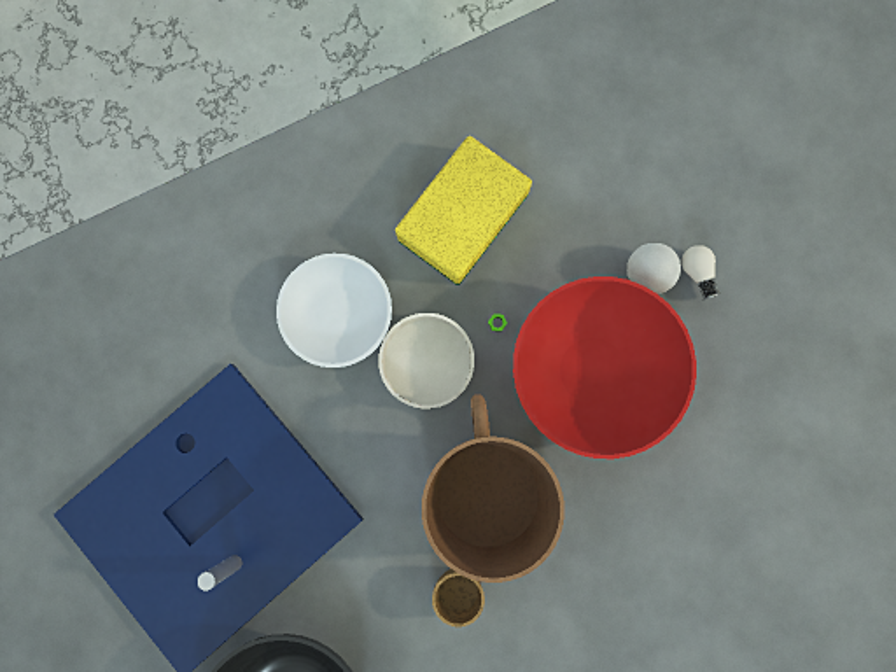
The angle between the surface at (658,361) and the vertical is 42 degrees.
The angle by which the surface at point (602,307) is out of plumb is 42 degrees.
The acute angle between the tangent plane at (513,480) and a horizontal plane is 0 degrees.
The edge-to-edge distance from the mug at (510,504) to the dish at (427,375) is 1.4 centimetres.
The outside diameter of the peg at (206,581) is 1.2 centimetres.
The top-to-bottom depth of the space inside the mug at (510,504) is 8.4 centimetres.
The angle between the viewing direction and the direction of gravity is 7 degrees.
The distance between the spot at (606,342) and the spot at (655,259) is 7.4 centimetres.
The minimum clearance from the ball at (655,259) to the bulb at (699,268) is 0.6 centimetres.
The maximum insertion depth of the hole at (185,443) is 0.7 centimetres.
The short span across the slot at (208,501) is 3.4 centimetres.
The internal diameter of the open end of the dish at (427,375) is 6.8 centimetres.
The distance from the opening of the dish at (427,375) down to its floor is 1.8 centimetres.
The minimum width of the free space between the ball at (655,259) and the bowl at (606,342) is 1.0 centimetres.
